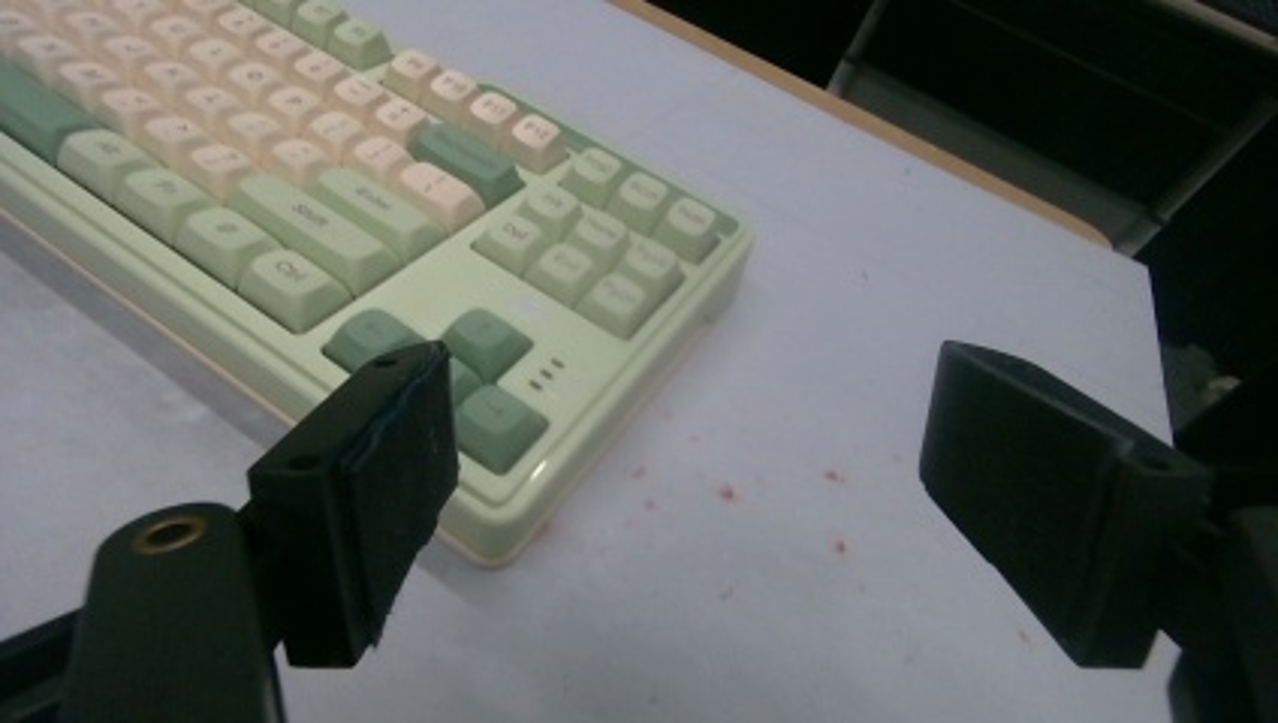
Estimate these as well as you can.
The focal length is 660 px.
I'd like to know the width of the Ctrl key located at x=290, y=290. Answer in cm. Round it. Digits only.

2

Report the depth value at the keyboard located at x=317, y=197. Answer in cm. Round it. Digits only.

20

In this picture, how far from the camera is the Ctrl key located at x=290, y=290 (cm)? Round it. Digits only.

16

